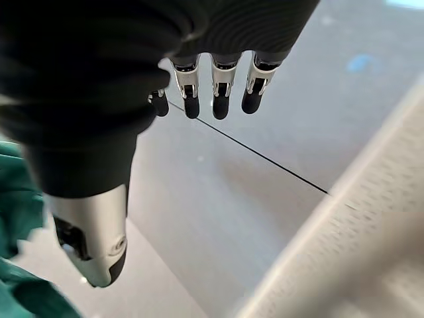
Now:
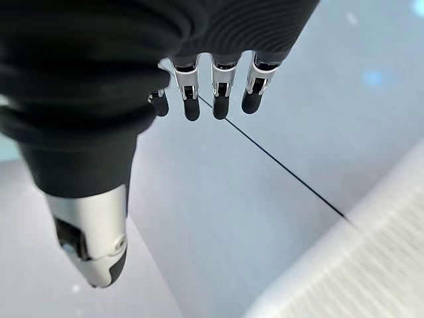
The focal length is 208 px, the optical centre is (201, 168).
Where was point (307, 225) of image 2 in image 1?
[305, 208]
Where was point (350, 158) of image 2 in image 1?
[329, 145]
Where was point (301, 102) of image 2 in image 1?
[279, 105]
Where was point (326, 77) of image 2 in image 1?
[296, 81]
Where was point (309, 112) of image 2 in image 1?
[288, 112]
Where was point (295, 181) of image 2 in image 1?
[288, 172]
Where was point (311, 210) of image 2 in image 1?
[305, 194]
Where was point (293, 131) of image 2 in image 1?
[278, 130]
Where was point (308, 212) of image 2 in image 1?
[303, 197]
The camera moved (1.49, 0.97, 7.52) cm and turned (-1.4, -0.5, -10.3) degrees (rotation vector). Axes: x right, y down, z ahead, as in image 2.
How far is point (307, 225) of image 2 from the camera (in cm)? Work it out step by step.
In image 1: (305, 208)
Lens distortion: small
With the camera's turn undone = (305, 208) rotated by (1.4, 0.5, 10.3) degrees = (298, 221)
Parallax in x = 298 − 307 = -9 px, too small to triangulate
Depth by eye ≈ 48.0 cm
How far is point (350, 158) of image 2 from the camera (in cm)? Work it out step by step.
In image 1: (329, 145)
Lens distortion: small
With the camera's turn undone = (329, 145) rotated by (1.4, 0.5, 10.3) degrees = (334, 163)
Parallax in x = 334 − 350 = -16 px
Pixels from centre = 334 − 201 = 133 px
Depth = (focal length × move right − pixels from centre × move ahead) ÷ parallax = (208 × 1.49 − 133 × 7.52) ÷ (-16) = (309.92 − 1000.16) ÷ (-16) = -690.24 ÷ (-16) = 43.1 cm
